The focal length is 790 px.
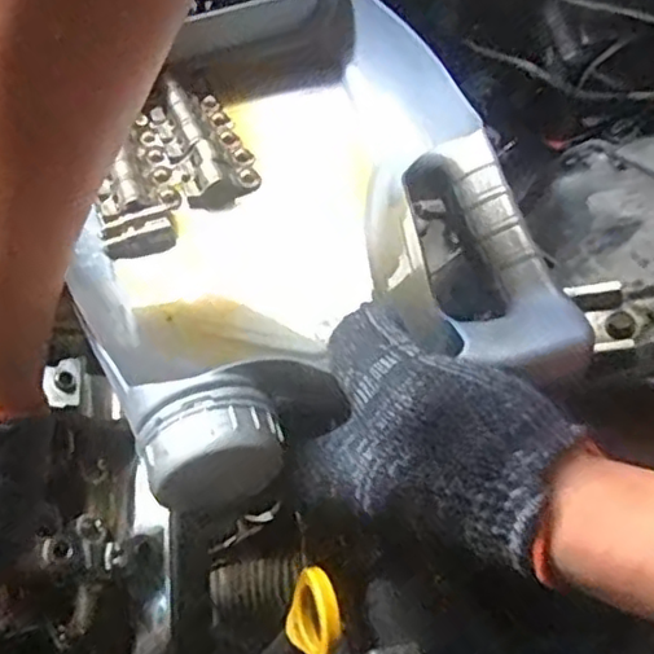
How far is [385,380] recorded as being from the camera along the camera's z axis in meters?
0.270

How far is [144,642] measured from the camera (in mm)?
435

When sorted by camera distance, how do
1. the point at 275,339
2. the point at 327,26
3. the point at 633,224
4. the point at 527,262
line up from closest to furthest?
the point at 527,262 < the point at 275,339 < the point at 327,26 < the point at 633,224

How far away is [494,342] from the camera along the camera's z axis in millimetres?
310

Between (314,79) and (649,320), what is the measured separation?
24.7 centimetres

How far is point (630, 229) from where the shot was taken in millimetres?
543

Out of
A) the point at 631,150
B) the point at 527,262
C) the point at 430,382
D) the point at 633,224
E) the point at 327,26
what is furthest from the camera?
the point at 631,150

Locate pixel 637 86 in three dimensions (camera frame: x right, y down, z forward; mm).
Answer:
(251, -195, 636)

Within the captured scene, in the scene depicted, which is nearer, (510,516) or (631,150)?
(510,516)

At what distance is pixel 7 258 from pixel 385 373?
0.151m

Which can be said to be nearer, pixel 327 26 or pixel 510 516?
pixel 510 516

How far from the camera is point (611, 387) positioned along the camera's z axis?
1.189 feet

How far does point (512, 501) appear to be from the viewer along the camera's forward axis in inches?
10.77

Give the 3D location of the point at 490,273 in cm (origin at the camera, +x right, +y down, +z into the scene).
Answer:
(7.1, -2.3, 34.2)

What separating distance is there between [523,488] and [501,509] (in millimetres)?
11

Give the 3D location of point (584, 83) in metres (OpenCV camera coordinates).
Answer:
(0.212, -0.200, 0.644)

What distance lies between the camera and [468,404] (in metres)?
0.270

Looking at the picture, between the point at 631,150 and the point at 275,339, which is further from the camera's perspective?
the point at 631,150

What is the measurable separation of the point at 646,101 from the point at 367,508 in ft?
1.645

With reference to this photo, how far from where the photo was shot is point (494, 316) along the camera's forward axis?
331 millimetres

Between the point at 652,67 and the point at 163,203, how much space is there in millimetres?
426

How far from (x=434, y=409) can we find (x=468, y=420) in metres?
0.012

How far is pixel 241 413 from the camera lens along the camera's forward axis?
11.03 inches
